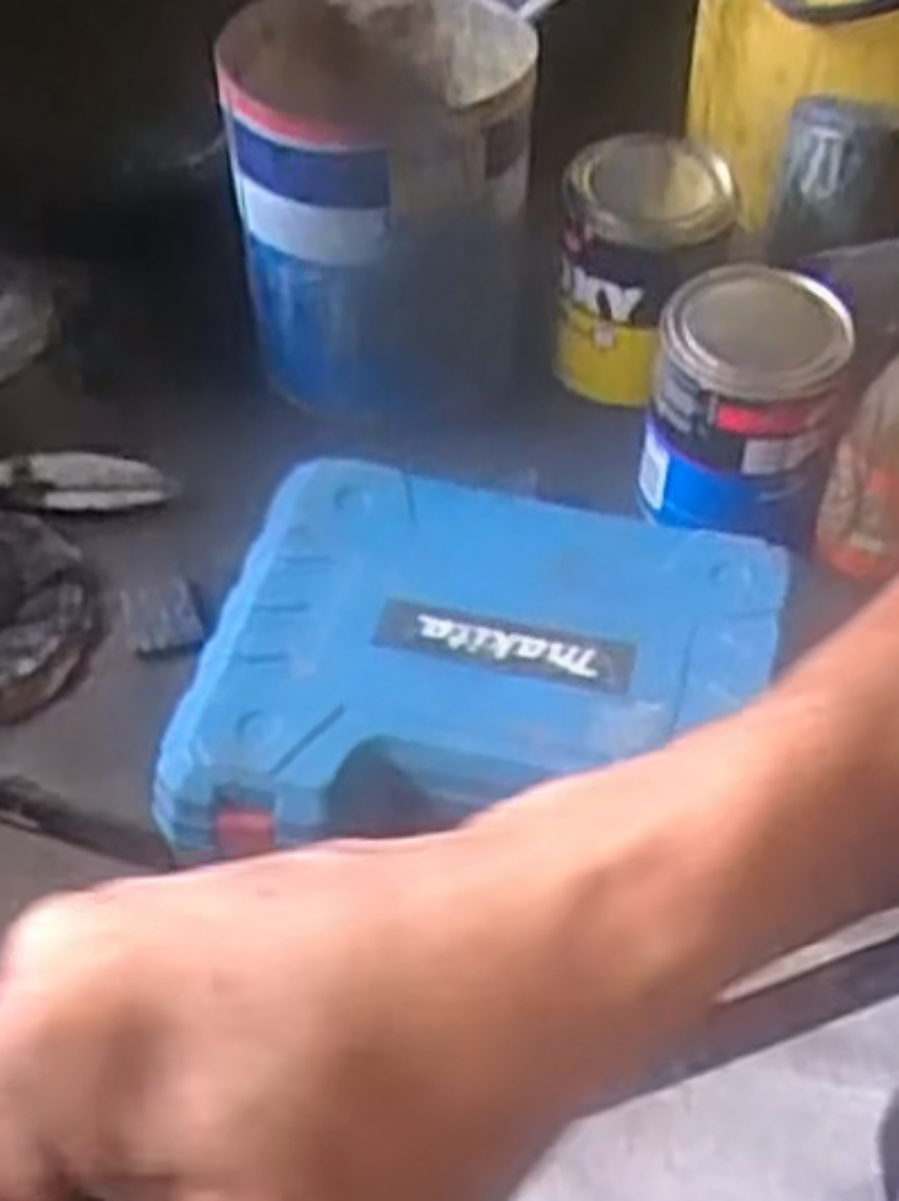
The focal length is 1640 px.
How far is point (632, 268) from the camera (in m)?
0.937
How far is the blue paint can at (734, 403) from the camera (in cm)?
90.5
